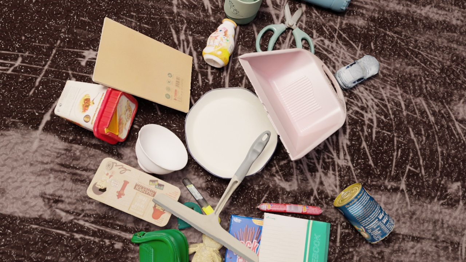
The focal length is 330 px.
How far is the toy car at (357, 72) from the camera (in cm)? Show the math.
Endpoints: (338, 82), (377, 61)
Physical span ≈ 11.0 cm
Span in pixels = √((377 − 338)² + (82 − 61)²) = 44 px
Depth = focal length × physical span ÷ span in pixels = 330 × 11.0 ÷ 44 = 82.5 cm
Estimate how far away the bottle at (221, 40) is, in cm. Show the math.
Endpoints: (231, 19), (211, 65)
Physical span ≈ 11.6 cm
Span in pixels = √((231 − 211)² + (65 − 19)²) = 50 px
Depth = focal length × physical span ÷ span in pixels = 330 × 11.6 ÷ 50 = 76.6 cm
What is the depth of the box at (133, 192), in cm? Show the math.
Endpoints: (91, 179), (171, 214)
Physical span ≈ 17.8 cm
Span in pixels = √((171 − 91)² + (214 − 179)²) = 87 px
Depth = focal length × physical span ÷ span in pixels = 330 × 17.8 ÷ 87 = 67.5 cm
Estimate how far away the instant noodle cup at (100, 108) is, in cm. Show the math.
Endpoints: (60, 95), (131, 125)
Physical span ≈ 15.9 cm
Span in pixels = √((131 − 60)² + (125 − 95)²) = 77 px
Depth = focal length × physical span ÷ span in pixels = 330 × 15.9 ÷ 77 = 68.1 cm
